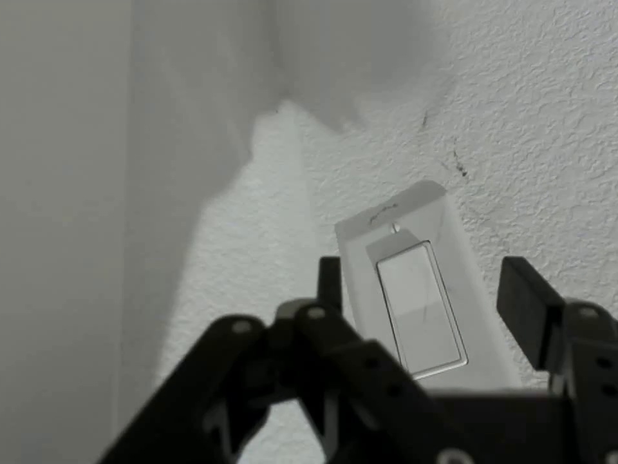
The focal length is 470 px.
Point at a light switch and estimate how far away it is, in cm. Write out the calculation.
Pixel: (420, 311)
Opposite edges: (401, 252), (436, 370)
Size in pixels = √((436 - 401)² + (370 - 252)²) = 123 px
True size ≈ 6.5 cm
Distance from the camera = focal length × true size / size in pixels = 470 × 6.5 / 123 = 24.8 cm
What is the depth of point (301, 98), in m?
0.346
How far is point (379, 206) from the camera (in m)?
0.283
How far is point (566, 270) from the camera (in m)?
0.213
